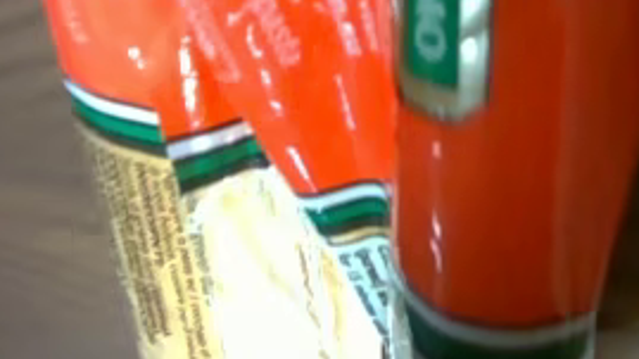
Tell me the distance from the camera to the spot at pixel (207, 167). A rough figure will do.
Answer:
roughly 11 centimetres
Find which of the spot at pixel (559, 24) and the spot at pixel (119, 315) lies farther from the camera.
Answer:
the spot at pixel (119, 315)
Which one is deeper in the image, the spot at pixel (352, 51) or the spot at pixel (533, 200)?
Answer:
the spot at pixel (352, 51)
